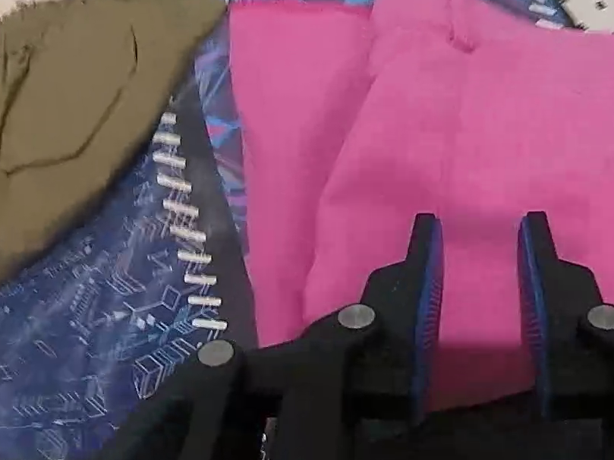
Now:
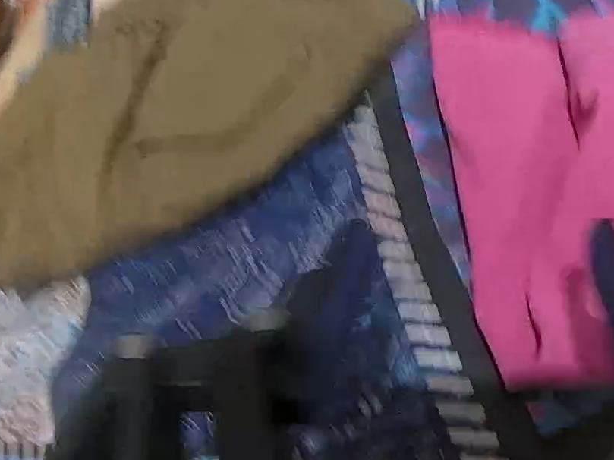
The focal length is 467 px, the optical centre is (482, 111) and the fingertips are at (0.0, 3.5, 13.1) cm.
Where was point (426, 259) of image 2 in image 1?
[220, 261]
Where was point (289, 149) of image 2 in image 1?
[121, 159]
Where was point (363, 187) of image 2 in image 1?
[162, 192]
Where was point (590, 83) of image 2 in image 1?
[383, 56]
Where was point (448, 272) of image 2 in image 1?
[239, 273]
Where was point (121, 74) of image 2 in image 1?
out of view
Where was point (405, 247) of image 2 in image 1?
[202, 251]
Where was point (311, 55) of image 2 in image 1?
[139, 60]
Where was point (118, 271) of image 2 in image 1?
out of view
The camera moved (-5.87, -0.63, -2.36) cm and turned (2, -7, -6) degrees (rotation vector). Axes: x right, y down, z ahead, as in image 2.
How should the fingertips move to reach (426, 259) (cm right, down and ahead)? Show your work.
Match in image 1: (220, 261)
Lens distortion: too large to triangulate
Depth ≈ 17.3 cm
Right of the camera ≈ -2.1 cm
Down from the camera ≈ 5.7 cm
Offset = (right, down, depth) - fingertips = (-2.1, 5.7, 17.3) - (0.0, 3.5, 13.1) = (-2.1, 2.2, 4.2) cm
Would the fingertips close on that exact spot? no
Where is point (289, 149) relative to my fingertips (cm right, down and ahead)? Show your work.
Match in image 1: (121, 159)
Lens distortion: too large to triangulate
Depth ≈ 21.9 cm
Right of the camera ≈ -9.6 cm
Down from the camera ≈ 1.9 cm
Offset = (right, down, depth) - fingertips = (-9.6, 1.9, 21.9) - (0.0, 3.5, 13.1) = (-9.6, -1.6, 8.8) cm
Would the fingertips close on that exact spot? no
